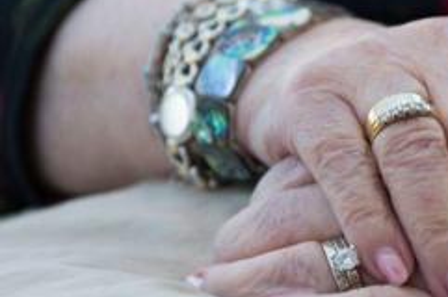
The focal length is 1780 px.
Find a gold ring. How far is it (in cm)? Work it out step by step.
Position in the image: (396, 112)
Opposite edges: (367, 123), (426, 101)
Size in the image = √((426 - 367)² + (123 - 101)²) = 63 px
True size ≈ 1.8 cm
Distance = focal length · true size / size in the image = 1780 · 1.8 / 63 = 50.9 cm
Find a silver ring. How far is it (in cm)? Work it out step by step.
Position in the image: (342, 262)
Opposite edges: (333, 238), (352, 288)
Size in the image = √((352 - 333)² + (288 - 238)²) = 53 px
True size ≈ 1.5 cm
Distance = focal length · true size / size in the image = 1780 · 1.5 / 53 = 50.4 cm
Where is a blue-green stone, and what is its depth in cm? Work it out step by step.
Position in the image: (246, 41)
Opposite edges: (214, 49), (277, 34)
Size in the image = √((277 - 214)² + (49 - 34)²) = 65 px
True size ≈ 2.2 cm
Distance = focal length · true size / size in the image = 1780 · 2.2 / 65 = 60.2 cm
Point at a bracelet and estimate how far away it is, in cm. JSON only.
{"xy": [218, 75], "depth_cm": 59.2}
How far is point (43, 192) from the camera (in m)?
0.689
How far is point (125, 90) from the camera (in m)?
0.650
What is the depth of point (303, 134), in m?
0.524
